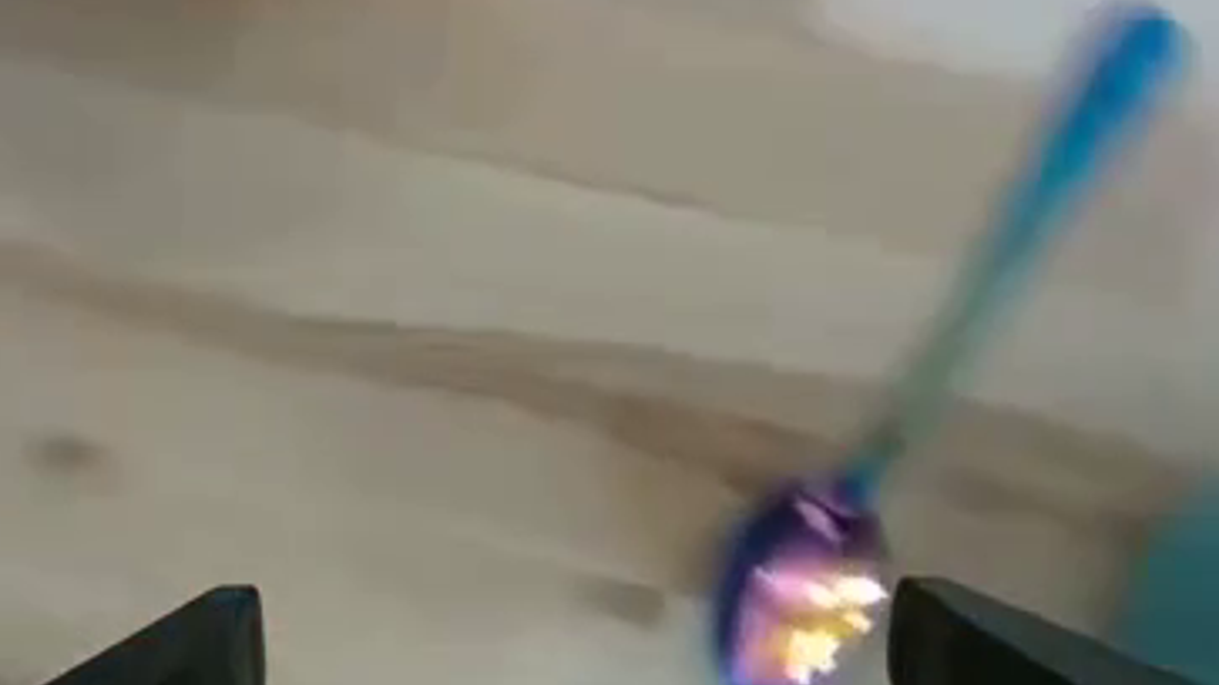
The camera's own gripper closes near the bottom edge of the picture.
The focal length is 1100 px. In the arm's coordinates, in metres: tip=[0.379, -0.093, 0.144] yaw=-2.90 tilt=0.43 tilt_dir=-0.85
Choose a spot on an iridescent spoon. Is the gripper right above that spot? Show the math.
Iridescent spoon: at (800, 589)
Going straight down, the gripper lands at: (680, 544)
Offset right in the image ≈ 0.028 m
Offset up in the image ≈ -0.009 m
Image right, in the arm's axes = (cos(yaw), sin(yaw)) = (cos(-2.90), sin(-2.90)) = (-0.971, -0.239)
Image up, in the arm's axes = (-sin(yaw), cos(yaw)) = (0.239, -0.971)
Move = offset right × image right + offset up × image up = 0.028 × (-0.971, -0.239) + (-0.009) × (0.239, -0.971) = (-0.029, 0.002) m
New position = tip + move = (0.379, -0.093) + (-0.029, 0.002) = (0.350, -0.091) m
Length of the move = √((-0.029)² + 0.002²) = 0.029 m
Lined up (within 0.02 m)? 0.029 ≥ 0.02, so no
